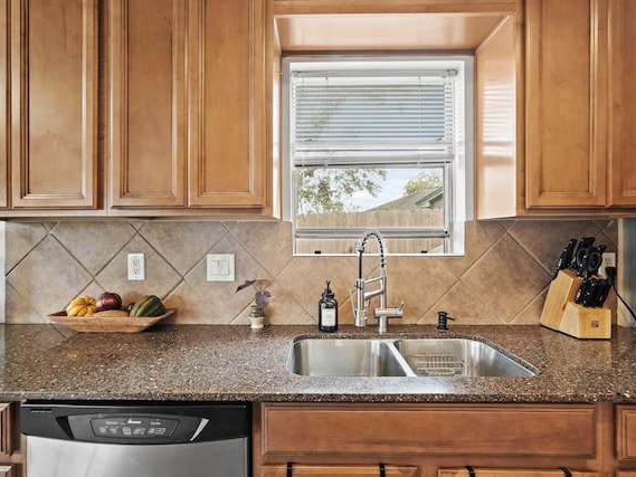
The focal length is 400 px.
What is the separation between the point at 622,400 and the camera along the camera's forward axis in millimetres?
1024

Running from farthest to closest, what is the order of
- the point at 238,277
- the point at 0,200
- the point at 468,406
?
the point at 238,277, the point at 0,200, the point at 468,406

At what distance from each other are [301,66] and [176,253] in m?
1.07

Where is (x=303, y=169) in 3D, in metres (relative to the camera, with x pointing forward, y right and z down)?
(1.96, -0.07, -0.34)

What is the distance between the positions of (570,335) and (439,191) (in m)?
0.82

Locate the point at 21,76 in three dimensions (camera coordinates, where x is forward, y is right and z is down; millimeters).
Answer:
(1434, -1092, -597)

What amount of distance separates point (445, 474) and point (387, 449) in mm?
166

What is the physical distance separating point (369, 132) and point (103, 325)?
4.87 ft

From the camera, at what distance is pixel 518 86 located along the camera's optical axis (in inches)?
57.3

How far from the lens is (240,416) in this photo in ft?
3.41

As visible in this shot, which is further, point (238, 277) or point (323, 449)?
point (238, 277)

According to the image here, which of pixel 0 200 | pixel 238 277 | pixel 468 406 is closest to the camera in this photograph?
pixel 468 406

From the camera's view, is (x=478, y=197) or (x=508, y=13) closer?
(x=508, y=13)

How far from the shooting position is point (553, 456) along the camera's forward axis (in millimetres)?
1060

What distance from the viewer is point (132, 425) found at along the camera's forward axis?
3.37ft

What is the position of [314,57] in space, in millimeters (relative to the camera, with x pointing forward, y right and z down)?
(1869, -17, -856)

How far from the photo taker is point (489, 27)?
1608 mm

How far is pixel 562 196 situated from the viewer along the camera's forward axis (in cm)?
144

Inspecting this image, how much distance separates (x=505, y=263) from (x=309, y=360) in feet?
3.24

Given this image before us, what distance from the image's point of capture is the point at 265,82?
1453 mm

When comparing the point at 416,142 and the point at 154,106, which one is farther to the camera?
the point at 416,142

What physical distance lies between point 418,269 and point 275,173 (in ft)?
2.59

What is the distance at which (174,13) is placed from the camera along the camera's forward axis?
1.43m
